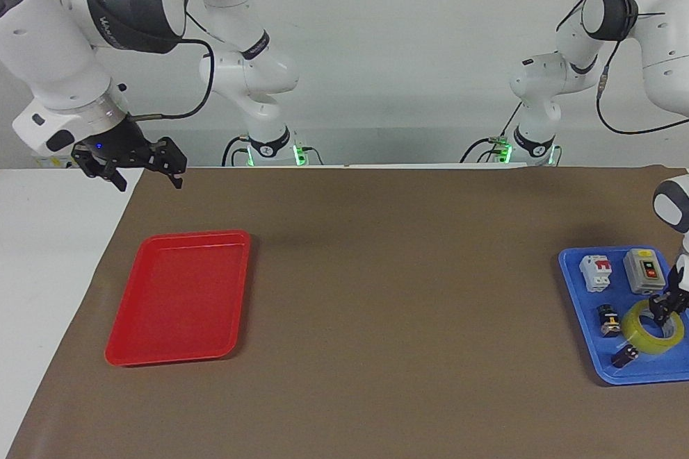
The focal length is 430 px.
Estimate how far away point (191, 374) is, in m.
0.879
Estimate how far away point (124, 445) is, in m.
0.797
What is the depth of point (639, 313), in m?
0.939
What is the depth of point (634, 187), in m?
1.211
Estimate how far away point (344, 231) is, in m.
1.107
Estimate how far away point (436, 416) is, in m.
0.841
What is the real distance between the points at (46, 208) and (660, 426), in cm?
154.9
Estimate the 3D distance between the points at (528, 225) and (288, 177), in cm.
67.9
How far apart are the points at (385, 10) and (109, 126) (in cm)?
118.5
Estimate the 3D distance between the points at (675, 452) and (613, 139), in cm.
157.8
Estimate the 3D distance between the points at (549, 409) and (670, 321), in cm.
34.0
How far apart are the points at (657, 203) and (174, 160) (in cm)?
87.3
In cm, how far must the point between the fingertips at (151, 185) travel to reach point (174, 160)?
10.3
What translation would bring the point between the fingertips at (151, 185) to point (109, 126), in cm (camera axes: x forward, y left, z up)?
-16.5, -4.2, 5.3
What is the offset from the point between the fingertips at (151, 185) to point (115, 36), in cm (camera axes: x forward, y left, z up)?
-20.7, -7.9, 15.2
